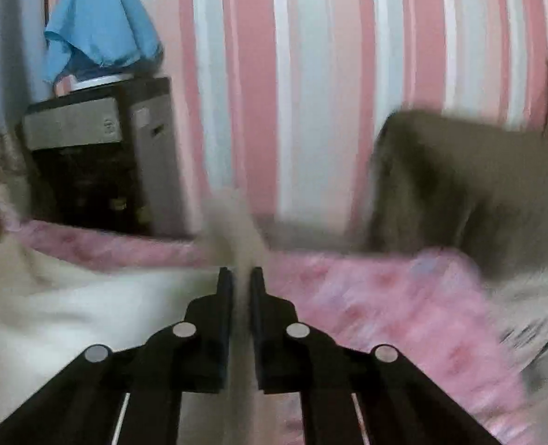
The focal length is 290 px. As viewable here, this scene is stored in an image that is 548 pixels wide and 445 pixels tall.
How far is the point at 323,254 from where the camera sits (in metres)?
0.492

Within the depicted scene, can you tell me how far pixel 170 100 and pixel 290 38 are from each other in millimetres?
410

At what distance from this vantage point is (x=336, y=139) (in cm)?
84.1

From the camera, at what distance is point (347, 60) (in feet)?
2.332

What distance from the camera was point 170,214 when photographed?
0.862 m

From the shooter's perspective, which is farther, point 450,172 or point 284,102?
point 284,102

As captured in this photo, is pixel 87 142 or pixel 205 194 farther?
pixel 205 194

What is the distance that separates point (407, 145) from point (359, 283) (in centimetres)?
38.4

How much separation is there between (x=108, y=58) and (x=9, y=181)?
49.7 cm

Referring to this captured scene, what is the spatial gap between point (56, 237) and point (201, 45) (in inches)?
26.15

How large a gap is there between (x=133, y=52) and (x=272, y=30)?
0.388 metres

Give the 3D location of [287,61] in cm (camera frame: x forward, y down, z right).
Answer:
(72.9, -45.4, 4.8)

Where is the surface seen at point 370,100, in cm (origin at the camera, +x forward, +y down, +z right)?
(76.7, -35.0, 29.5)

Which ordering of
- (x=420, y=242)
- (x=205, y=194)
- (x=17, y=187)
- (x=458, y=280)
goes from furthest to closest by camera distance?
(x=205, y=194) > (x=17, y=187) > (x=420, y=242) > (x=458, y=280)

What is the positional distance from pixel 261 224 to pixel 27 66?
1056 mm

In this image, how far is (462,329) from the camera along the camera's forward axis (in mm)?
327

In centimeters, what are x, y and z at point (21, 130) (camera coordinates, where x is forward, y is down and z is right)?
(62.9, -28.6, -81.3)

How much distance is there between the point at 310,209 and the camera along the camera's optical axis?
3.212ft

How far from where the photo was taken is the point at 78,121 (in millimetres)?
529

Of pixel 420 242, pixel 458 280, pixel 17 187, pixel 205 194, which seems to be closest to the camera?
pixel 458 280

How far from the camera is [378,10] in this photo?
2.027 ft

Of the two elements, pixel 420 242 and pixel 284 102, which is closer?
pixel 420 242

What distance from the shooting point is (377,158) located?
2.816 feet
